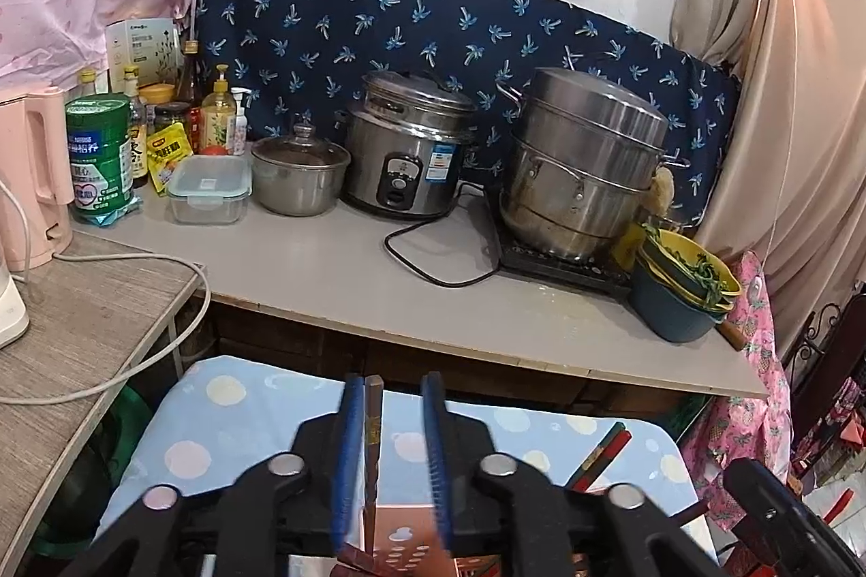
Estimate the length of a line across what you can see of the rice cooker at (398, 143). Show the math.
True span ≈ 22.7 cm
Edges: (347, 135), (464, 155)
Apparent span = √((464 - 347)² + (155 - 135)²) = 119 px
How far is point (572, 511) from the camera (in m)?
0.066
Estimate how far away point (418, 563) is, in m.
0.279
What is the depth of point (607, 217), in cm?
66.9
